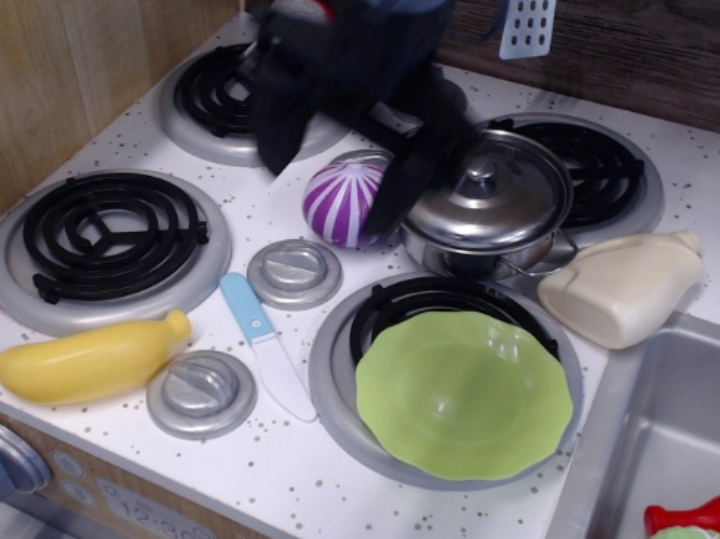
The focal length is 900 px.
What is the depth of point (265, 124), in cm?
36.4
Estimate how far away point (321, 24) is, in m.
0.351
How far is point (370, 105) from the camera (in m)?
0.333
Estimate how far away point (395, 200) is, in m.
0.354
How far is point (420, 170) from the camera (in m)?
0.338
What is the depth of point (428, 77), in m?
0.346
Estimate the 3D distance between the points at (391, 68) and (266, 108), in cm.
6.2
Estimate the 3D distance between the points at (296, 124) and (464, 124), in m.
0.080
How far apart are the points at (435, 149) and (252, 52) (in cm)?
8.6
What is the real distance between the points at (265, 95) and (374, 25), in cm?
6.2
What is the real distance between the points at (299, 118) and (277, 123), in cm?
2.1
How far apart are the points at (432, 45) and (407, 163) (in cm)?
4.8
